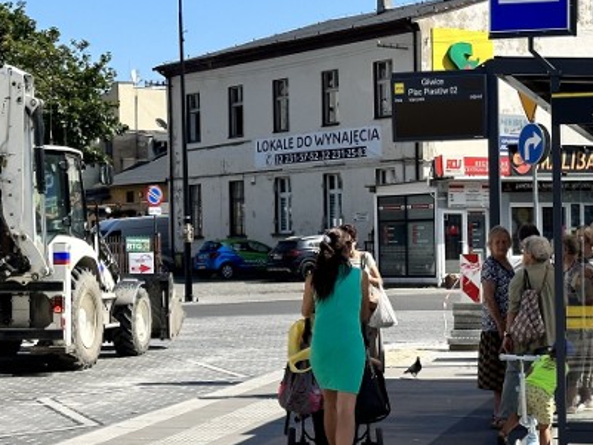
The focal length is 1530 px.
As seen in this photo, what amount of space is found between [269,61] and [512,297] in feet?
151

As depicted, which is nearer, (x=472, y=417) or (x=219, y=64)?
(x=472, y=417)

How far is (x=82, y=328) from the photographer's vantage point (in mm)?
19121

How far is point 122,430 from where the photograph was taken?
12717 millimetres

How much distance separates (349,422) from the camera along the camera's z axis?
9357mm

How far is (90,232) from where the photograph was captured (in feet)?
67.4

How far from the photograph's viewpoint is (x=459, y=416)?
512 inches

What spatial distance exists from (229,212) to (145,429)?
4517 centimetres

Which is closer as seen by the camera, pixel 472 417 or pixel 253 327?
pixel 472 417

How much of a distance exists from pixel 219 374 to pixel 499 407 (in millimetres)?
7890

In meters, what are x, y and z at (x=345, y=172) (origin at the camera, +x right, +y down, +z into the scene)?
(1.67, -1.73, 52.62)

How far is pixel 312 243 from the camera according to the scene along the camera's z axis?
48.4 metres

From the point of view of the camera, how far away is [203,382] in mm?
17467

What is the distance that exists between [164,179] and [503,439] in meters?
53.3

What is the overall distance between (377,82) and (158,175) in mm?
16495

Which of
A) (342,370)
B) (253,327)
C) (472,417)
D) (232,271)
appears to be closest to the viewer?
(342,370)

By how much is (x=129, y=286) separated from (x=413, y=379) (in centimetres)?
613

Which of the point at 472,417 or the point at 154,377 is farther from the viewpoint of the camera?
the point at 154,377

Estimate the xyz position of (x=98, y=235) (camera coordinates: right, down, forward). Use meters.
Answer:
(-2.70, 0.18, 20.75)

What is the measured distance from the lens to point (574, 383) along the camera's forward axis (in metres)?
9.52

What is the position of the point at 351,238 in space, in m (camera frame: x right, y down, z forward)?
(0.34, 0.10, 9.47)

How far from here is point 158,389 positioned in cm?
1669

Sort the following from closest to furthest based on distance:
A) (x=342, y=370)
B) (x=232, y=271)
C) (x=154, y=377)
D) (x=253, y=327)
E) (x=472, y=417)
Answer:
(x=342, y=370) → (x=472, y=417) → (x=154, y=377) → (x=253, y=327) → (x=232, y=271)
